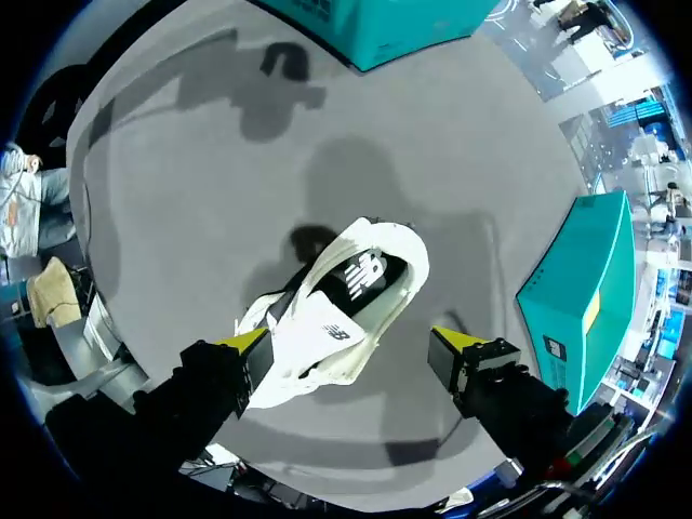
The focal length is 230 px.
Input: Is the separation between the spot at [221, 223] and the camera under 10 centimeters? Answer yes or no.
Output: No.
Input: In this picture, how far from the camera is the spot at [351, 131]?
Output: 25.9 centimeters.
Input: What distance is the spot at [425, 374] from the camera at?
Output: 28.9 centimeters.
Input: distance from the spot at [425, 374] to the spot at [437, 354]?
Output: 24.9 centimeters.
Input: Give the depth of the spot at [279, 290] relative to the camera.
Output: 26.4 centimeters.
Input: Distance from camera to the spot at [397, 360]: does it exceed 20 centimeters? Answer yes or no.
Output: Yes.
